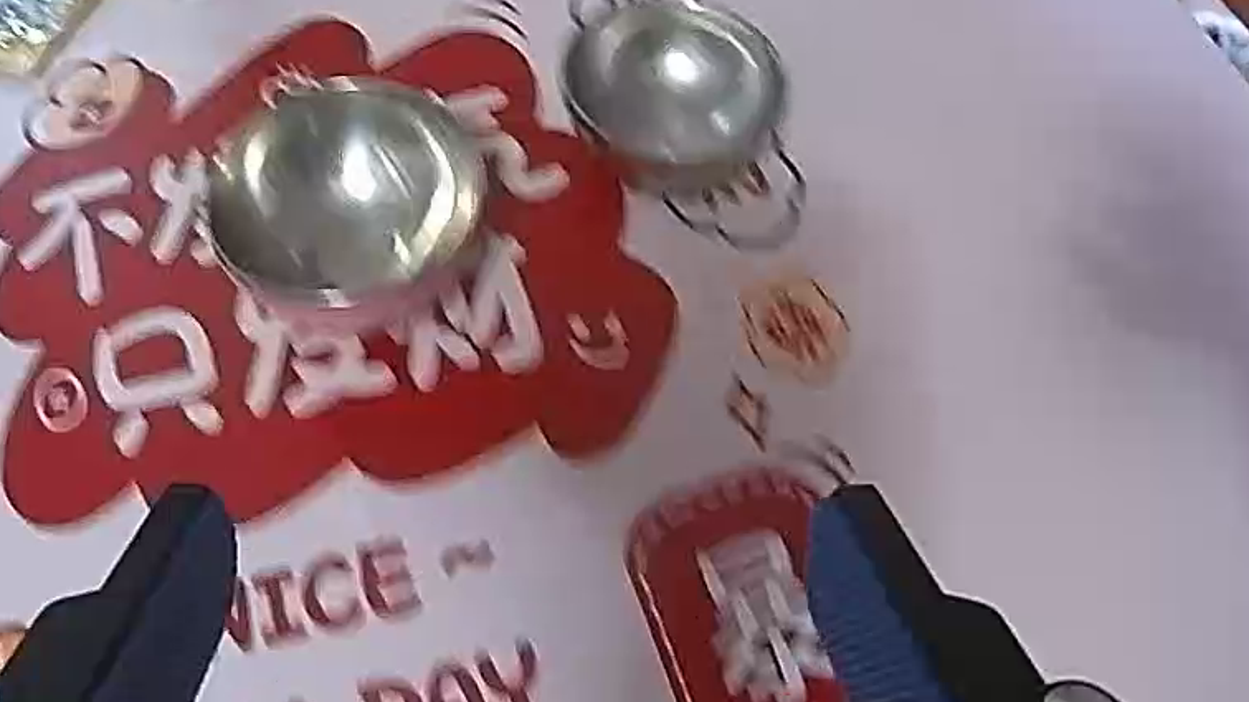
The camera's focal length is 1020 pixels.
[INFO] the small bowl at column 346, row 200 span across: 0.121 meters
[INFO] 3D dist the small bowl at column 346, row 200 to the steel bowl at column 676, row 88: 0.173 meters
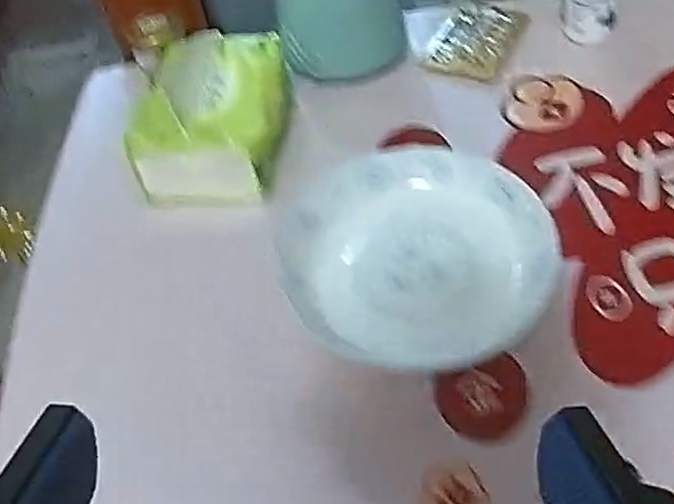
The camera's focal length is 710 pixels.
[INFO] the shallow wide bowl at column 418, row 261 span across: 0.176 meters
